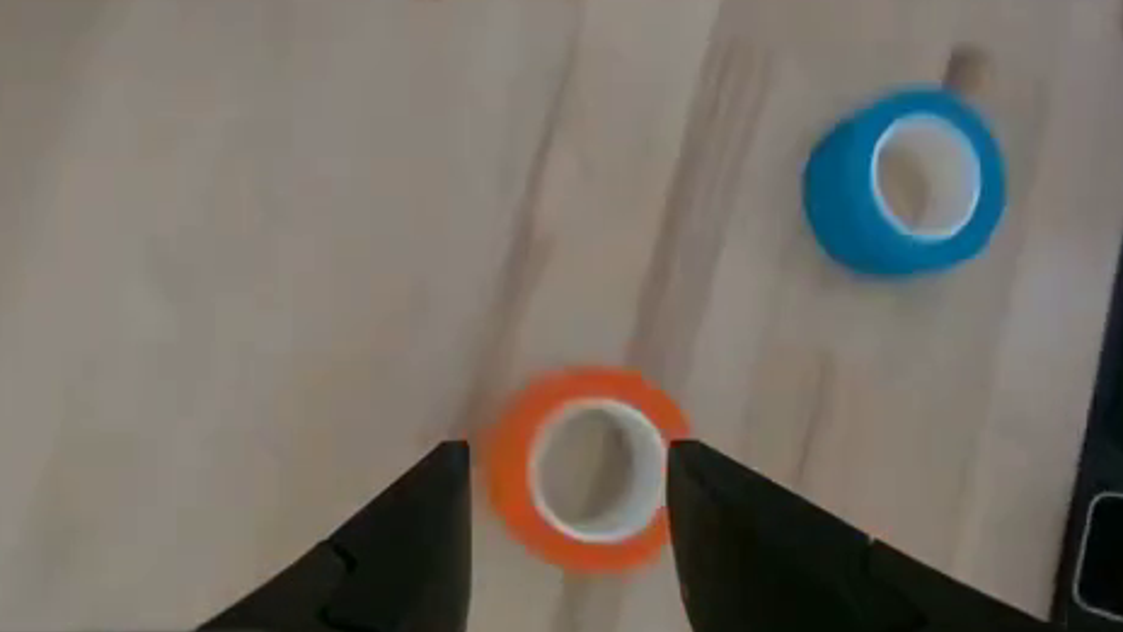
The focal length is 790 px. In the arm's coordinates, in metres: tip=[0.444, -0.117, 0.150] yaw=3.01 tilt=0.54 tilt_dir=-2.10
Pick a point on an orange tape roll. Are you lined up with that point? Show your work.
Orange tape roll: pixel (586, 468)
Going straight down, the gripper lands at: (422, 456)
Error right in the image ~ 0.054 m
Error up in the image ~ -0.004 m
Image right, in the arm's axes = (cos(yaw), sin(yaw)) = (cos(3.01), sin(3.01)) = (-0.991, 0.131)
Image up, in the arm's axes = (-sin(yaw), cos(yaw)) = (-0.131, -0.991)
Move = error right * image right + error up * image up = 0.054 * (-0.991, 0.131) + (-0.004) * (-0.131, -0.991) = (-0.053, 0.011) m
Target = tip + move = (0.444, -0.117) + (-0.053, 0.011) = (0.391, -0.106) m
Distance to move = sqrt((-0.053)**2 + 0.011**2) = 0.054 m
Lined up (within 0.02 m)? 0.054 >= 0.02, so no
